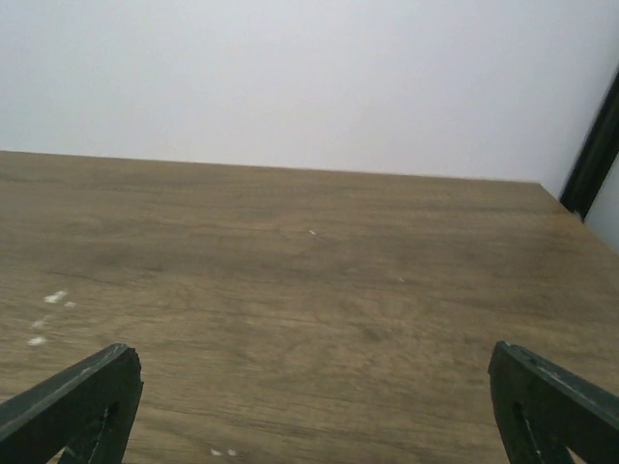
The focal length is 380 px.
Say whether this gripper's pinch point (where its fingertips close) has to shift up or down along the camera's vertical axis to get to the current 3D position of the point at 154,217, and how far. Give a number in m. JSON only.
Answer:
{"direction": "up", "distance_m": 0.050}

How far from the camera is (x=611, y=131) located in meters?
0.453

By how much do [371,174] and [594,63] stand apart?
0.932 feet

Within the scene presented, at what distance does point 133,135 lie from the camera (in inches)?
20.50

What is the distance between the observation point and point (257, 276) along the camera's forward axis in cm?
32.0

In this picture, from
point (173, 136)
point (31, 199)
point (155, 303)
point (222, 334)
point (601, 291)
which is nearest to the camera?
point (222, 334)

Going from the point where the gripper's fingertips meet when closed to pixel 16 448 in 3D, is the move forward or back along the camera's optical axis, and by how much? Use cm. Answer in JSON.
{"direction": "back", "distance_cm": 3.7}

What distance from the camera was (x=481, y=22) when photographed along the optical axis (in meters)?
0.421

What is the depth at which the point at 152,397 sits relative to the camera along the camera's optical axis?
0.220 metres

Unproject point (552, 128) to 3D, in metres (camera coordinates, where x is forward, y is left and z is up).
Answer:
(0.476, -0.312, 0.133)

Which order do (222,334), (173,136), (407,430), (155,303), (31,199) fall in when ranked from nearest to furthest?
(407,430) → (222,334) → (155,303) → (31,199) → (173,136)

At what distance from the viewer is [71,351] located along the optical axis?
0.246m

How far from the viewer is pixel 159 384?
22.8 centimetres

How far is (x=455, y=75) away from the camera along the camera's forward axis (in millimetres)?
452

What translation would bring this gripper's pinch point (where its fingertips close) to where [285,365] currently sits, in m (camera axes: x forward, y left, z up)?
(0.148, 0.016, -0.052)

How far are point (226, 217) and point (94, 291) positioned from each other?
148 mm

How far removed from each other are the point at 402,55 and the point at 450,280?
279 mm

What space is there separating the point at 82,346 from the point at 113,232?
0.485ft

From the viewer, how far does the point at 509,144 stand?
49.1cm

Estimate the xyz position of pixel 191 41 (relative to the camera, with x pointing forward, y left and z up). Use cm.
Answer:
(45.2, 14.0, 23.1)

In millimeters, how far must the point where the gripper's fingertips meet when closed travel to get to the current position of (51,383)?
56

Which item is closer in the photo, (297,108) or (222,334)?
(222,334)

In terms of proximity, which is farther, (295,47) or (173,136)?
(173,136)

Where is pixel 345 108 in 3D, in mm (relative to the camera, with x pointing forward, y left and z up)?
(481, -49, 158)

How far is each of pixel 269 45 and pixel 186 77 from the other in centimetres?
11.4

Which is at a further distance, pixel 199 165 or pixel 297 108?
pixel 199 165

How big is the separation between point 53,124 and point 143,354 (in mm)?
434
